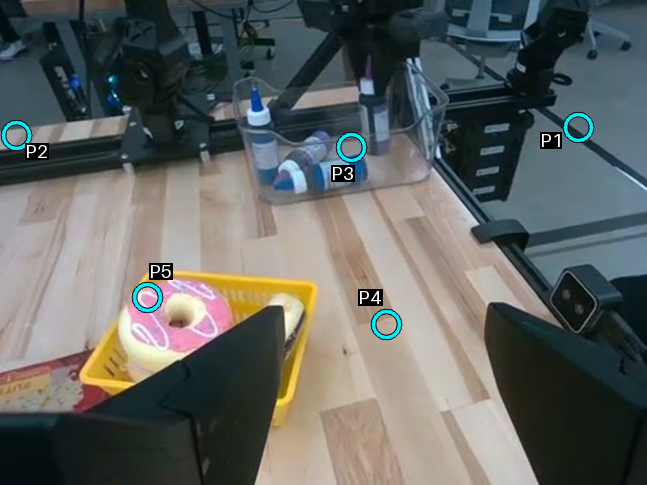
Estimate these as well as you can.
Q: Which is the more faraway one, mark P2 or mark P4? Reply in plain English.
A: Mark P2.
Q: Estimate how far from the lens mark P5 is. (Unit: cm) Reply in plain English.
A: Roughly 34.6 cm from the viewpoint.
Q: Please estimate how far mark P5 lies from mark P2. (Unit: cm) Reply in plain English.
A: Just about 59.4 cm.
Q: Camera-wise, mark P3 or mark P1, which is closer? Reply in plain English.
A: Mark P3 is closer to the camera.
